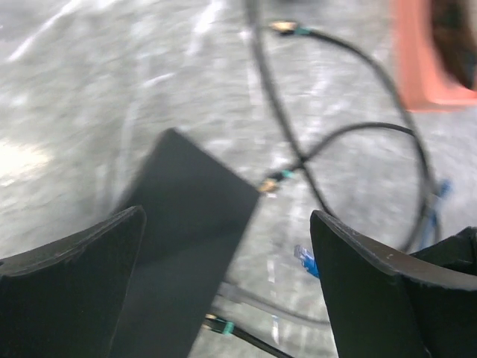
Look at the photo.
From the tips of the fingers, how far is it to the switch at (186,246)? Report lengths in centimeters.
8.2
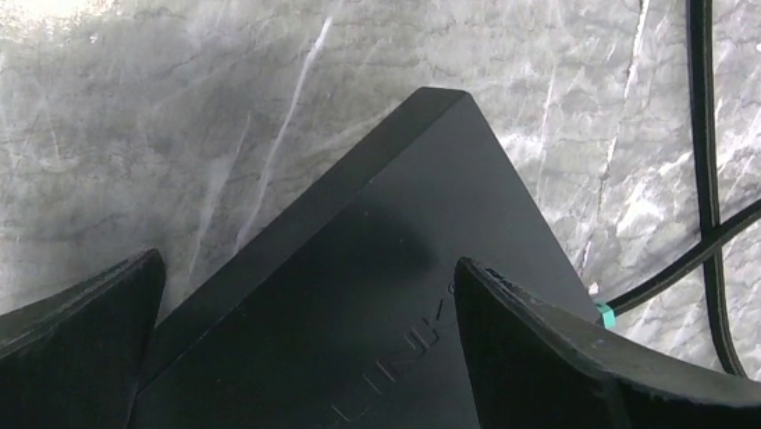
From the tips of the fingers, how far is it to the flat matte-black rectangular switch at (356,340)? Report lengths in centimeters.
2.6
